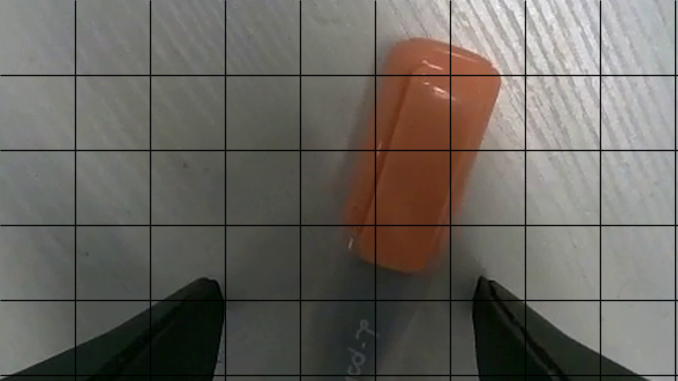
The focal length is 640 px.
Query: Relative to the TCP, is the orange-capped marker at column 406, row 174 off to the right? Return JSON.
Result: {"estimate": true}
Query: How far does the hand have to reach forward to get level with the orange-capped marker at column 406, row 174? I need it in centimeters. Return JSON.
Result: {"estimate_cm": 0.8}
